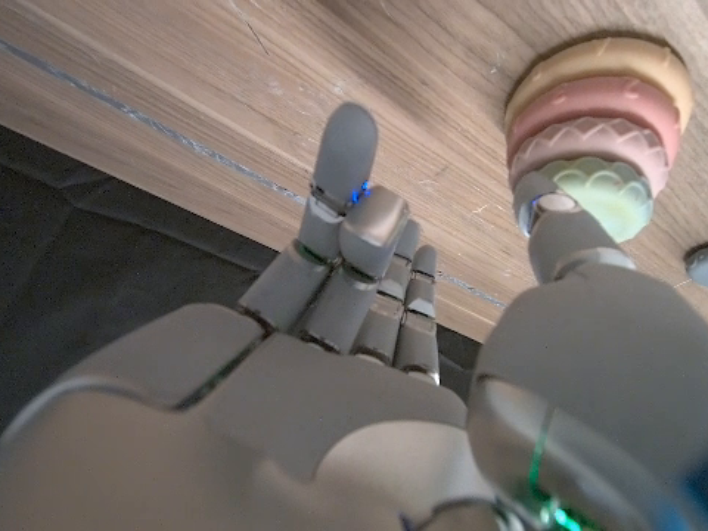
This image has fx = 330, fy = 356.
For this image, is point (x=379, y=171) less than 200 mm away from the camera? (Y/N) Answer: N
For this image, is point (x=98, y=39) less than 400 mm away from the camera? (Y/N) Answer: Y
For this image, is point (x=28, y=301) less than 300 mm away from the camera? (Y/N) Answer: N
